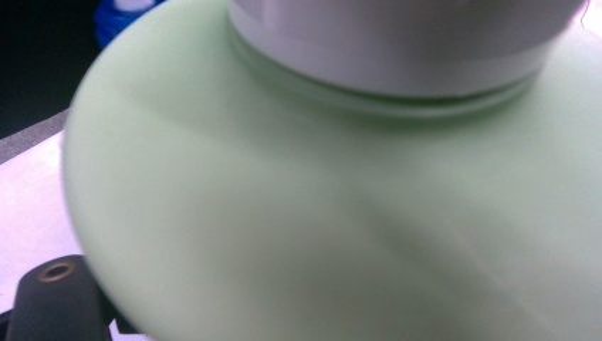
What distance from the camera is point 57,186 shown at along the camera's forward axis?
1.124ft

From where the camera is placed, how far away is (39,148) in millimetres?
376

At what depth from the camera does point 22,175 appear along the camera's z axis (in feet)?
1.146

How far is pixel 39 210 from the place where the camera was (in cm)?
32.2

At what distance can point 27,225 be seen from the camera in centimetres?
31.2

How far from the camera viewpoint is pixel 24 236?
305mm
